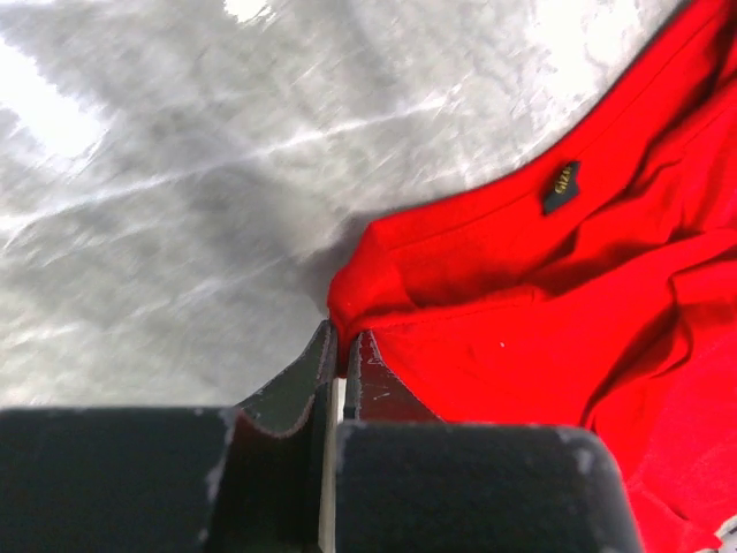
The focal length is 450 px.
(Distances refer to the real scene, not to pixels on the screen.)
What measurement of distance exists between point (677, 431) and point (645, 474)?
0.04 metres

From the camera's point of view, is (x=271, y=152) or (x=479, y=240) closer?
(x=271, y=152)

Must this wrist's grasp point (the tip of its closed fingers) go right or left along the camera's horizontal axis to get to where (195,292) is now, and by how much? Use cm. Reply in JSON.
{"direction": "left", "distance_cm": 4.9}

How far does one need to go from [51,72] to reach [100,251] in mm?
47

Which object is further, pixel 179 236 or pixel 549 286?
pixel 549 286

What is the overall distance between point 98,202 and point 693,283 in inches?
10.10

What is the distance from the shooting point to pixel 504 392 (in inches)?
8.42

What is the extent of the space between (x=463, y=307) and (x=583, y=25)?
0.338 ft

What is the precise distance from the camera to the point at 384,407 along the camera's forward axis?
0.264 feet

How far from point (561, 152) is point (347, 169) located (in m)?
0.08

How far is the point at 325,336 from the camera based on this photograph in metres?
0.13

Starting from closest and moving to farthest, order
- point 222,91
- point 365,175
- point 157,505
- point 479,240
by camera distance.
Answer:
point 157,505 < point 222,91 < point 365,175 < point 479,240

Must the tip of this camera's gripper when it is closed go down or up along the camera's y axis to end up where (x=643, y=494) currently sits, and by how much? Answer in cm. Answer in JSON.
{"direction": "down", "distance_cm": 14.4}

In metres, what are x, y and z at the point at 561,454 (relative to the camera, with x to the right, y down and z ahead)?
(0.014, 0.012, 0.032)

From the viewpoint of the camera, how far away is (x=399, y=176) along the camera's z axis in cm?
15.0

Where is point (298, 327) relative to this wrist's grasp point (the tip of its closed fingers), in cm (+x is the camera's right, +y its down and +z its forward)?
(-1.9, 0.0, 1.7)

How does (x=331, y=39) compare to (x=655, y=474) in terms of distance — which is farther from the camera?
(x=655, y=474)

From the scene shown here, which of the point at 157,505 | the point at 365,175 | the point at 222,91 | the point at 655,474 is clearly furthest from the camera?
the point at 655,474

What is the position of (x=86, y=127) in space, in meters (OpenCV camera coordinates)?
(-0.069, -0.038, 0.111)

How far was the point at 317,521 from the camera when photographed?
0.07m

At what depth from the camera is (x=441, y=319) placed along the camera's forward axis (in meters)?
0.17

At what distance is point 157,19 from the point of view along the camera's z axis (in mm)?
105

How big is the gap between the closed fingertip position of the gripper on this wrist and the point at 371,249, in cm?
3.0

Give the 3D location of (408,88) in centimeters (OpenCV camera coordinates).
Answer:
(1.2, -5.8, 13.5)

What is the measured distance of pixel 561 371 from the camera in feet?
0.74

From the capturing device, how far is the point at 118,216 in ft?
0.41

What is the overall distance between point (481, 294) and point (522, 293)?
0.02m
